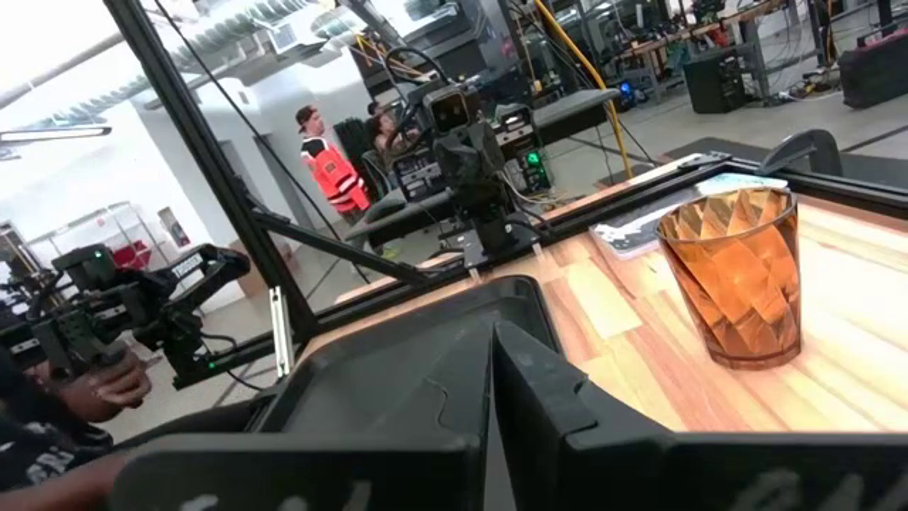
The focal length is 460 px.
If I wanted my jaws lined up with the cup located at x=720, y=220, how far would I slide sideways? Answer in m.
Right 0.199 meters.
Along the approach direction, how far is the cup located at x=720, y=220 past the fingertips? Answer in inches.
9.7 inches.
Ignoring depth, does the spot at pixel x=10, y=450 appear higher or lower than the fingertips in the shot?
Lower.
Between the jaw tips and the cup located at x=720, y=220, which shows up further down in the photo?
The jaw tips.
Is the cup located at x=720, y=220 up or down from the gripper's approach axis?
Down.
